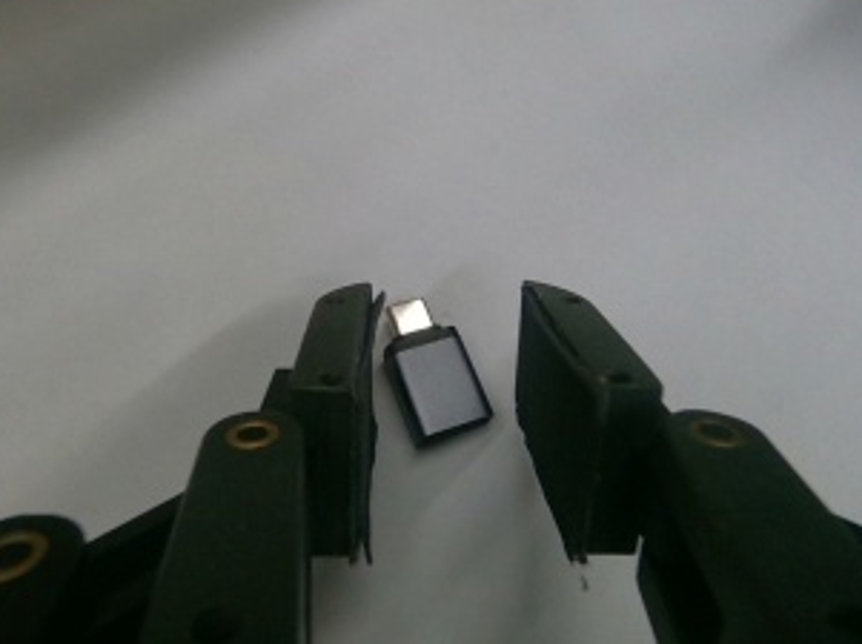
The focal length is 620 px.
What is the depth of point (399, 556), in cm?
10.1
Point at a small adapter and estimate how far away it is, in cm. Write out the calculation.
Position in the image: (428, 364)
Edges: (393, 381), (465, 354)
Size in pixels = √((465 − 393)² + (381 − 354)²) = 77 px
Physical size ≈ 1.4 cm
Depth = focal length × physical size ÷ size in pixels = 620 × 1.4 ÷ 77 = 11.3 cm
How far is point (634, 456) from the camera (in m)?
0.072
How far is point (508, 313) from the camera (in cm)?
12.4
